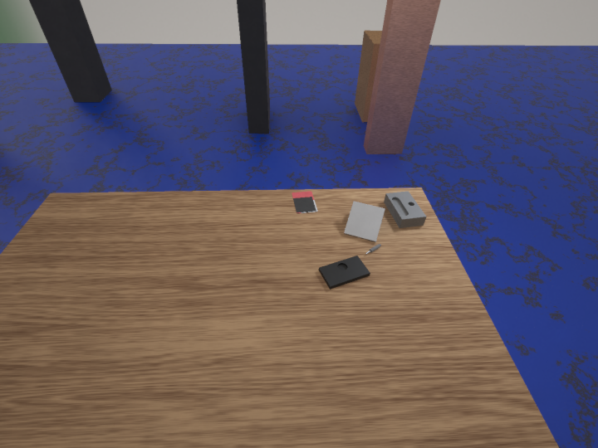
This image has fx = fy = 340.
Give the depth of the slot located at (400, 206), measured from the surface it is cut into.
roughly 0.7 cm
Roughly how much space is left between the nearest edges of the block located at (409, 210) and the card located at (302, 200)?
roughly 17.8 cm
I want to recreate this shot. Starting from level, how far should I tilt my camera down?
roughly 42°
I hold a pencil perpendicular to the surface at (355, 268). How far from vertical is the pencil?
roughly 0°
